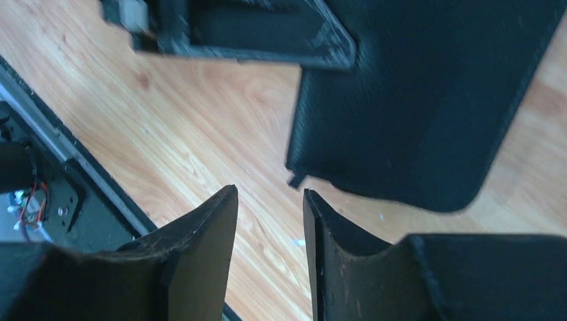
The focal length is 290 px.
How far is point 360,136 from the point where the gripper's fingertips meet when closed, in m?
0.056

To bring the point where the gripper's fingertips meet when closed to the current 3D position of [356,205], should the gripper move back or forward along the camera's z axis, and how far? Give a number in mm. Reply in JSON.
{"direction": "forward", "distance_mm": 48}

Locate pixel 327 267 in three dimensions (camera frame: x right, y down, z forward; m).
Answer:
(0.012, 0.027, 0.071)

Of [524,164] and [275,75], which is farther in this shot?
[275,75]

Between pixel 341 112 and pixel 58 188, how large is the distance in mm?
364

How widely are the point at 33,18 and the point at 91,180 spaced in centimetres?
20.3

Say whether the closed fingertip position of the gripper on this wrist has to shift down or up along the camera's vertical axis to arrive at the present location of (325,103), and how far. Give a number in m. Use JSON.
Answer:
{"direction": "up", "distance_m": 0.046}

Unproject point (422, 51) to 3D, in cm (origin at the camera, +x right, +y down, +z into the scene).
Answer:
(6.8, -5.1, 13.7)

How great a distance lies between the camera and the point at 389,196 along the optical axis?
15.9 cm

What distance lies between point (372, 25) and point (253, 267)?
20.1 cm

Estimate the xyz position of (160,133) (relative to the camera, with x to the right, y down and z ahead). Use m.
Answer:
(-0.113, -0.024, 0.269)

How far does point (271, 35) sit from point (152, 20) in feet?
0.161

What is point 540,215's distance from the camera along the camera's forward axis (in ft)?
0.505

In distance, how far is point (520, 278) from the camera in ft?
0.101

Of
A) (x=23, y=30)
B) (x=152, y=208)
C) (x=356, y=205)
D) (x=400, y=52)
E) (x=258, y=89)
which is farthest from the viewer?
(x=23, y=30)

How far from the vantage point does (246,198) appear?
0.237 meters

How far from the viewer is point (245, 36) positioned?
0.121 meters

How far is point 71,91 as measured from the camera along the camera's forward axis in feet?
1.057

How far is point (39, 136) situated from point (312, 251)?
42.2 cm

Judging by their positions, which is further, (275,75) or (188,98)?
(188,98)

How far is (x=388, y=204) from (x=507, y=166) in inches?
2.68

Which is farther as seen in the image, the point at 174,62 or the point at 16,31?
the point at 16,31

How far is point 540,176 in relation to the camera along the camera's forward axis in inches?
5.97

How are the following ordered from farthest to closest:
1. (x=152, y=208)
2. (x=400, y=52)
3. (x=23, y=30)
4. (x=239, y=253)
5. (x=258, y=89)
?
1. (x=23, y=30)
2. (x=152, y=208)
3. (x=239, y=253)
4. (x=258, y=89)
5. (x=400, y=52)

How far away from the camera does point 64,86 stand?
326mm

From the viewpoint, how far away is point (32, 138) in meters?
0.359

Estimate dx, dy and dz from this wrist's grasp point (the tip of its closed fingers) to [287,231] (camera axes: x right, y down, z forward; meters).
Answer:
(0.011, 0.038, 0.075)
